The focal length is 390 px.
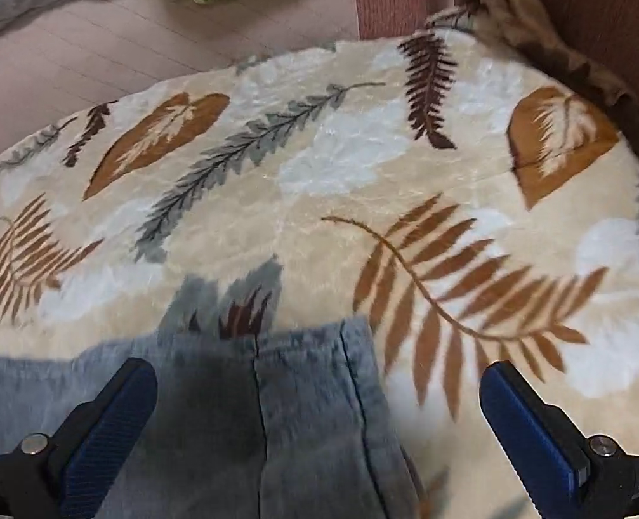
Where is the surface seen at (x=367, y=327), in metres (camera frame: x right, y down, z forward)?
(0.027, 0.038, 0.212)

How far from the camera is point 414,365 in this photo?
200mm

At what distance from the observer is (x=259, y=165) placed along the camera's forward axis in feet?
0.993

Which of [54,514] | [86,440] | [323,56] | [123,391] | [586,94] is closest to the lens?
[54,514]

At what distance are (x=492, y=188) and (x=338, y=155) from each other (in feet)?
0.392

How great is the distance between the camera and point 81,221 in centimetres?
30.3

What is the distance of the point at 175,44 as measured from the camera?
391 mm

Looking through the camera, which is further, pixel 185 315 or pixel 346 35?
pixel 346 35

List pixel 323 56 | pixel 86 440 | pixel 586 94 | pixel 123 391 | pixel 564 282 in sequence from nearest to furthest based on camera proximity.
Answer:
pixel 86 440 → pixel 123 391 → pixel 564 282 → pixel 586 94 → pixel 323 56

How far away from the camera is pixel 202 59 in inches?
16.14

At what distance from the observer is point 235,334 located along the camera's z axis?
0.735 ft

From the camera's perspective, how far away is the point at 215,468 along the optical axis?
0.172 meters

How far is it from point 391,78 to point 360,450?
335 millimetres

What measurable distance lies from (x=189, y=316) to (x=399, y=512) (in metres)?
0.167

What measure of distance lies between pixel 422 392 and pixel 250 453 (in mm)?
93

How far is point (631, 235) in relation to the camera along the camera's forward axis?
0.705ft

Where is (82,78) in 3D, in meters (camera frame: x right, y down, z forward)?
(-0.309, -0.233, 0.398)

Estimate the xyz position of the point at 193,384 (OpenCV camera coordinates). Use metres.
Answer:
(-0.068, 0.068, 0.195)

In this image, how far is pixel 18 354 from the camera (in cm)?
23.3

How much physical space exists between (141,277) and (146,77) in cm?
30.1

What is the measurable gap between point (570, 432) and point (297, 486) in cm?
13.4

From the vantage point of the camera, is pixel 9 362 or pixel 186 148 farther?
pixel 186 148
